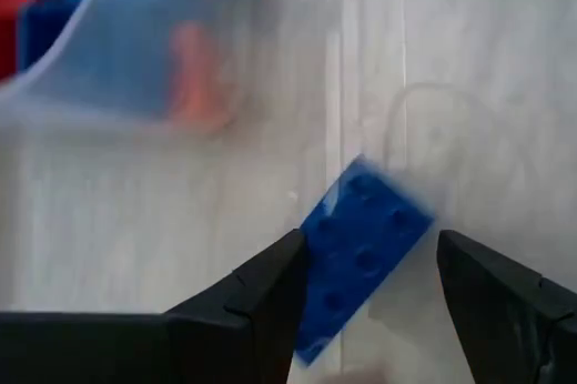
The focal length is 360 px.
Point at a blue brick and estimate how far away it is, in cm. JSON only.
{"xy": [361, 254], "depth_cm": 10.6}
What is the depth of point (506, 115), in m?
0.125
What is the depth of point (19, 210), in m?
0.161
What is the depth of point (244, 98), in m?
0.143
